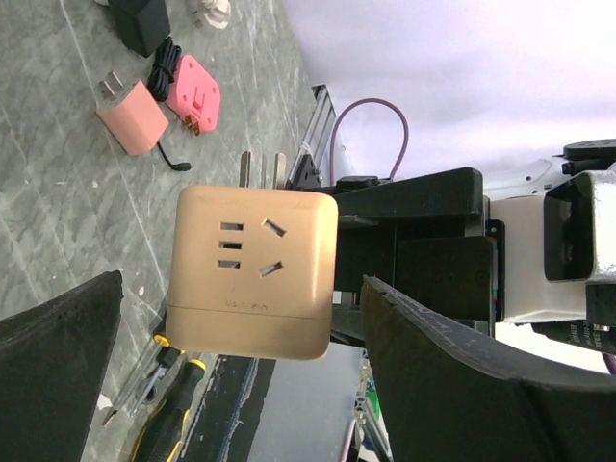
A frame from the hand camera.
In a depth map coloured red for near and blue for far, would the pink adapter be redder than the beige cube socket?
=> no
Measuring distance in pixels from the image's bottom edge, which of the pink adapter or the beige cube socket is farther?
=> the pink adapter
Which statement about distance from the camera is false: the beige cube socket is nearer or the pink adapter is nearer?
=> the pink adapter is nearer
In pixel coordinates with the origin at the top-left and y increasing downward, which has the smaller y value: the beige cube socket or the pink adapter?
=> the pink adapter
